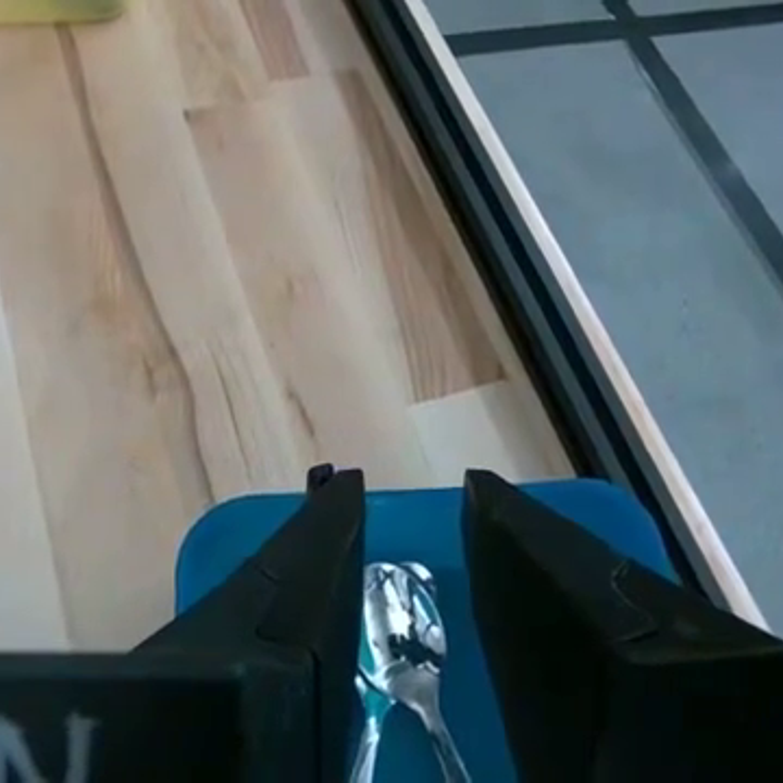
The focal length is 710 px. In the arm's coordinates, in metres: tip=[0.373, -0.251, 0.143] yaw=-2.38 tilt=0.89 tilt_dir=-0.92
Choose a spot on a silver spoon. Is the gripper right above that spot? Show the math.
Silver spoon: at (401, 614)
Going straight down, the gripper lands at: (337, 654)
Gap right in the picture ≈ 0.017 m
Gap up in the picture ≈ 0.008 m
Picture right, in the arm's axes = (cos(yaw), sin(yaw)) = (cos(-2.38), sin(-2.38)) = (-0.724, -0.690)
Picture up, in the arm's axes = (-sin(yaw), cos(yaw)) = (0.690, -0.724)
Move = gap right · picture right + gap up · picture up = 0.017 · (-0.724, -0.690) + 0.008 · (0.690, -0.724) = (-0.007, -0.018) m
Target = tip + move = (0.373, -0.251) + (-0.007, -0.018) = (0.366, -0.269) m
Distance to move = √((-0.007)² + (-0.018)²) = 0.019 m
Lined up (within 0.02 m)? 0.019 < 0.02, so yes
